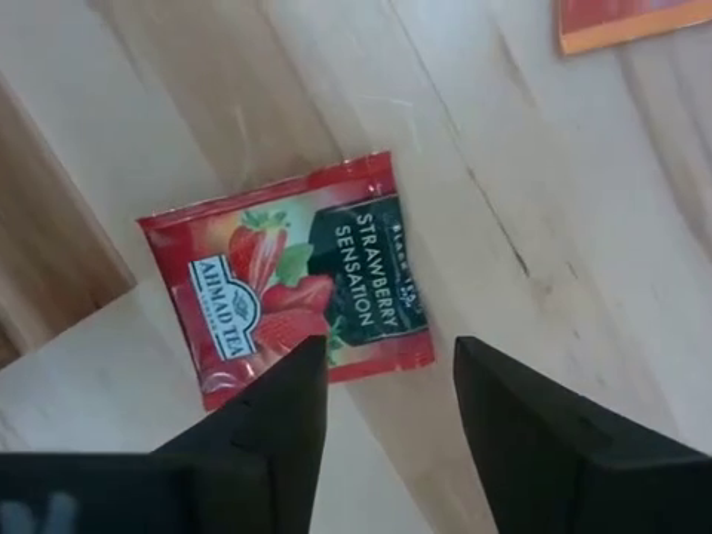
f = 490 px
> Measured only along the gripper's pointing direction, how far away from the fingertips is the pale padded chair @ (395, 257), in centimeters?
I can't find the pale padded chair in this picture.
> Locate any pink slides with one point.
I don't see the pink slides anywhere in the frame.
